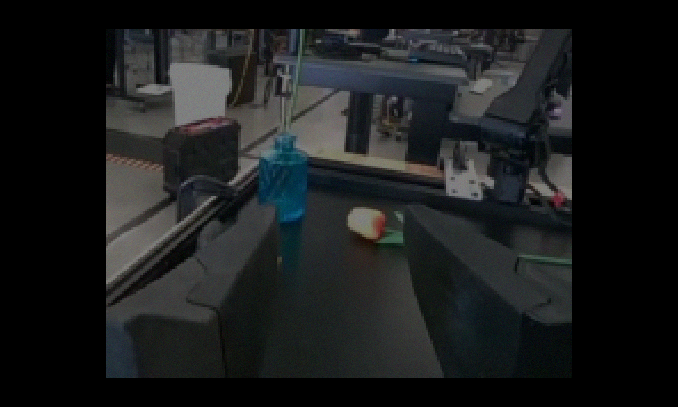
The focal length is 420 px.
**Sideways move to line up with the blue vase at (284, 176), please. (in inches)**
Left by 1.5 in

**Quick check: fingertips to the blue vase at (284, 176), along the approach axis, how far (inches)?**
15.2 in

